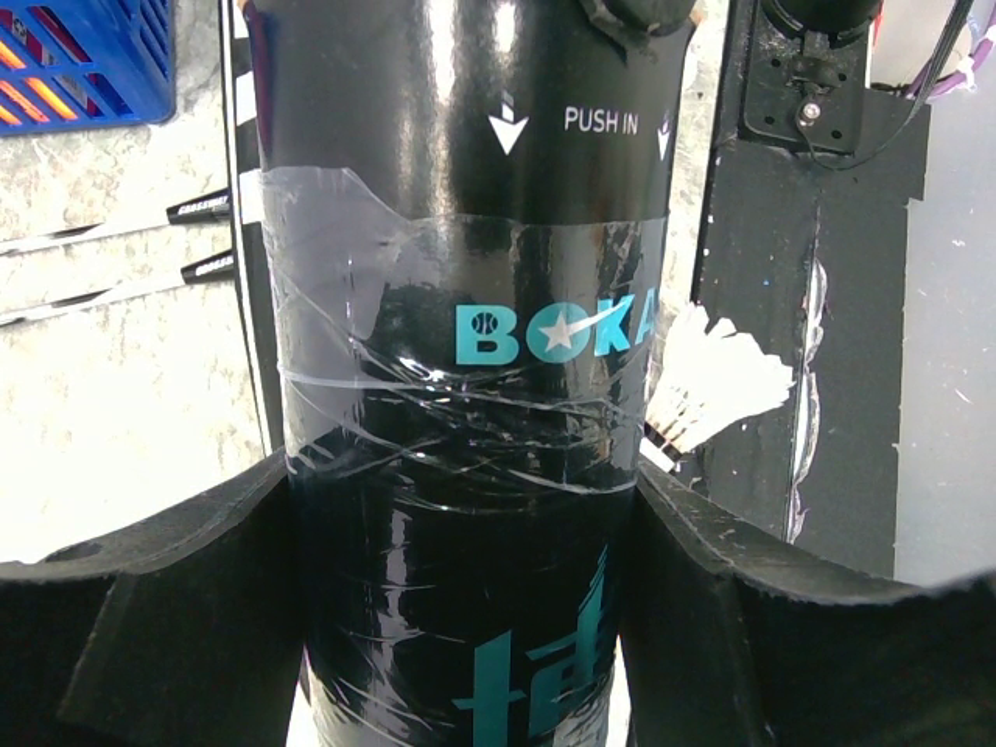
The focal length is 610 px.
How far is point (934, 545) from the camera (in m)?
0.305
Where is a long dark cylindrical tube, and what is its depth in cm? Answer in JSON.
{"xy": [469, 154], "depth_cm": 6.9}
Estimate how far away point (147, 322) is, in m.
0.318
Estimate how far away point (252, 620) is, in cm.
9.3
